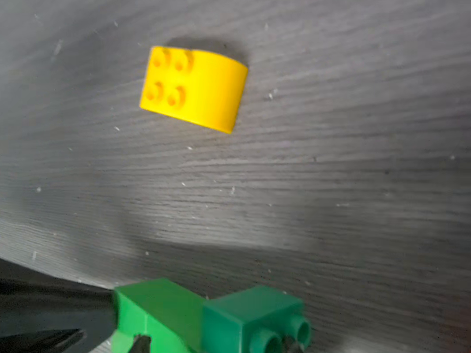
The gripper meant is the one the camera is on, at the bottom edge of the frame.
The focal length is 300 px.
what's the side-to-side gap from the fingers to the long green lego brick at (x=159, y=309)
(A) 2.7 cm to the right (B) 2.7 cm to the left
(B)
At what distance from the camera does the long green lego brick at (x=159, y=309) appear?
(A) 12.8 cm (B) 5.0 cm (C) 8.0 cm (D) 20.5 cm
(A)
